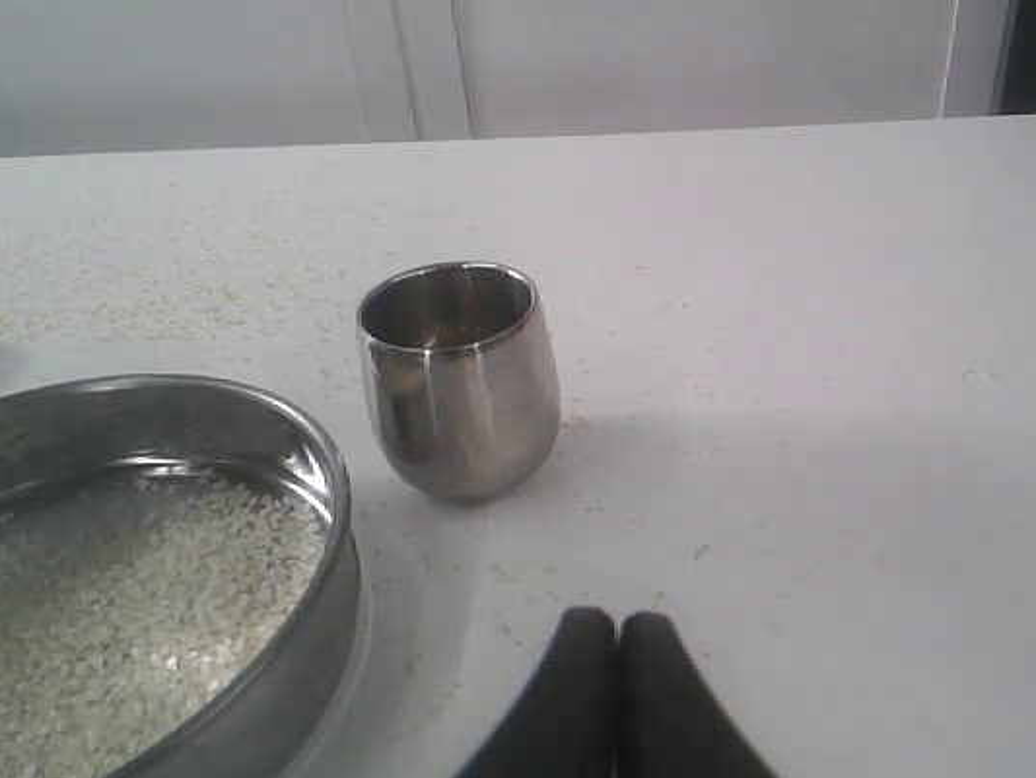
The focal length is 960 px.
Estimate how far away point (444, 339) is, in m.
0.40
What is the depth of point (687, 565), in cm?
35.7
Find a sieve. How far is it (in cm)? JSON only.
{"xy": [310, 642], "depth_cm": 29.0}
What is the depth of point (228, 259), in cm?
58.6
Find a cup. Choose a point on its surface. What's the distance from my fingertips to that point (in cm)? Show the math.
Where the fingertips would meet: at (613, 678), depth ~ 12.0 cm
Cup: at (459, 380), depth ~ 35.1 cm
Ahead = object depth - fingertip depth = 35.1 - 12.0 = 23.1 cm
Right of the fingertips ~ -5.7 cm
Down from the fingertips ~ -4.8 cm
Straight-line distance = sqrt(ahead**2 + right**2 + down**2) = sqrt(23.1**2 + (-5.7)**2 + (-4.8)**2) = 24.3 cm
